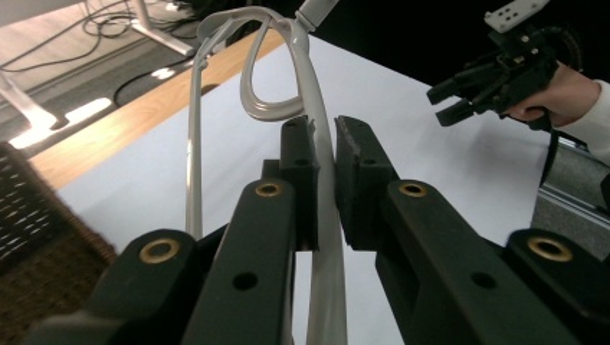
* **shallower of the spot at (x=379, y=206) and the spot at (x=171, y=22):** The spot at (x=379, y=206).
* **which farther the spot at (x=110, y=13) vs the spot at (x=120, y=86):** The spot at (x=110, y=13).
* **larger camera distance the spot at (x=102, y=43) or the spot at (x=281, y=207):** The spot at (x=102, y=43).
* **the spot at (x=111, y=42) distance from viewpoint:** 6 feet.
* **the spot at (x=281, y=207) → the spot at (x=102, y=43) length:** 7 feet.
